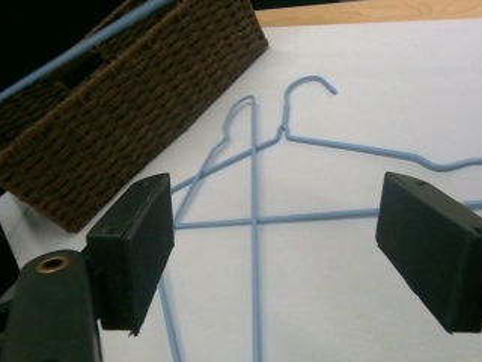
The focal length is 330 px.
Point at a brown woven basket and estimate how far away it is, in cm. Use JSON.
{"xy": [62, 144], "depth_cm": 34.8}
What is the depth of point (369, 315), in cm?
20.1
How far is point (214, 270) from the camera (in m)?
0.273
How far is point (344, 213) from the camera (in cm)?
25.4
